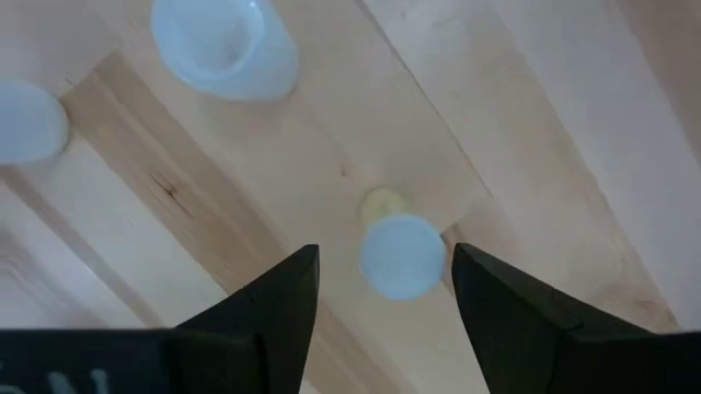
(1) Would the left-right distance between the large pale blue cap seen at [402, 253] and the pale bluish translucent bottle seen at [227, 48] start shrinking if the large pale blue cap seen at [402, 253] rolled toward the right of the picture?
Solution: no
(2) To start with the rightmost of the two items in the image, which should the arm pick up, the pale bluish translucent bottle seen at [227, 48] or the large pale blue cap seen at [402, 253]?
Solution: the large pale blue cap
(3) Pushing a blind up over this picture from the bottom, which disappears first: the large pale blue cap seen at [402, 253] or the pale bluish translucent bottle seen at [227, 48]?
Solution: the large pale blue cap
